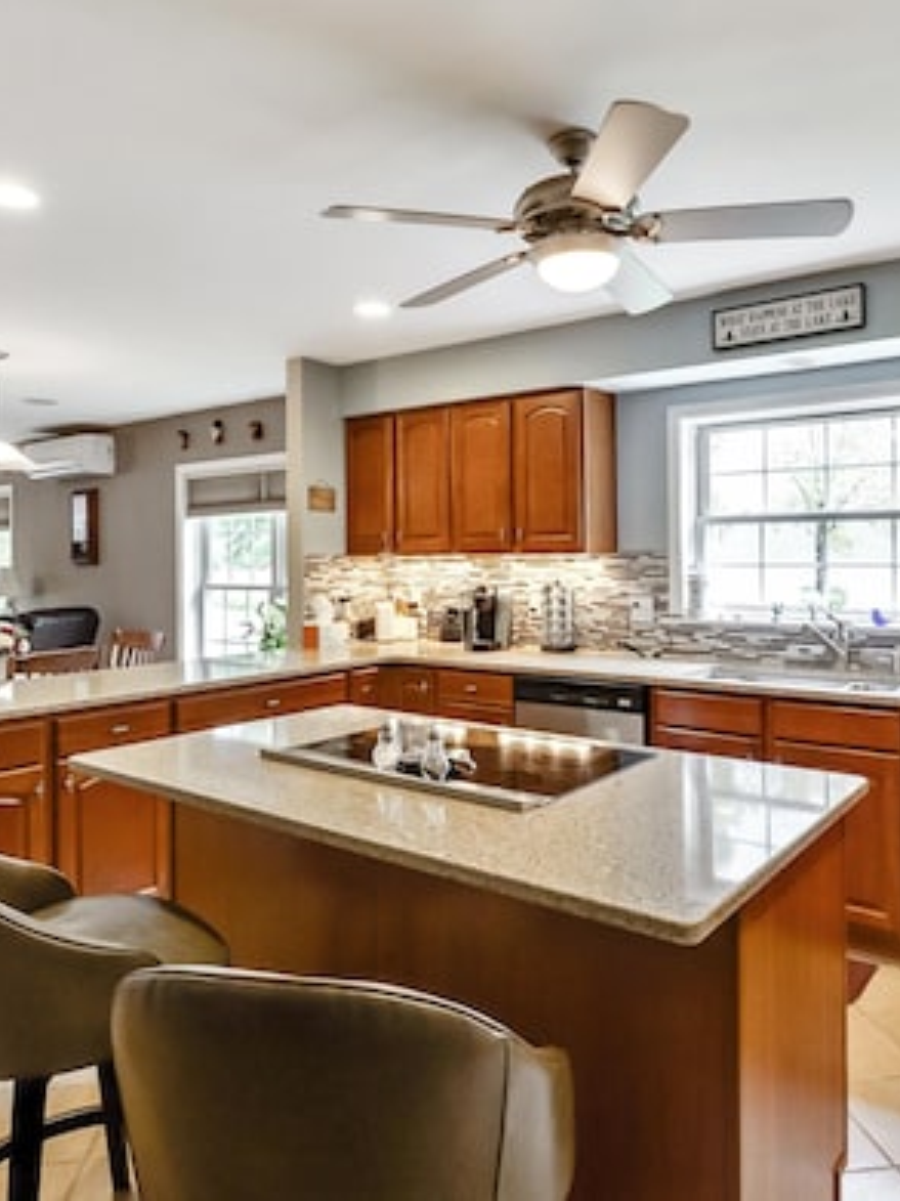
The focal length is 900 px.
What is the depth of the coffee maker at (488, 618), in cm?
451.6
